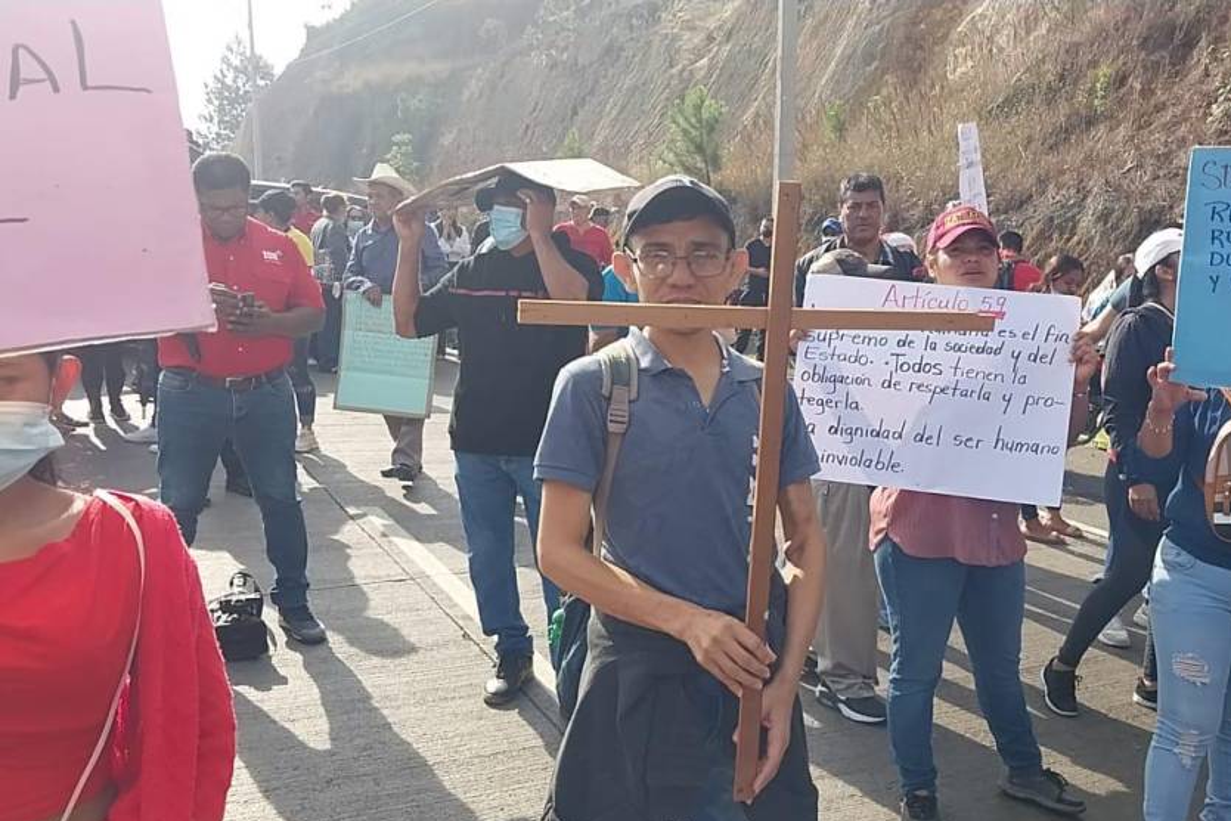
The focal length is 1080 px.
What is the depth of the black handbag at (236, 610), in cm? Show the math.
Edge pixels: (237, 571), (255, 661)
Real span: about 37.1 cm
Span in the image = sqrt((255 - 237)^2 + (661 - 571)^2) = 92 px
Depth = focal length * real span / span in the image = 1080 * 37.1 / 92 = 435.5 cm
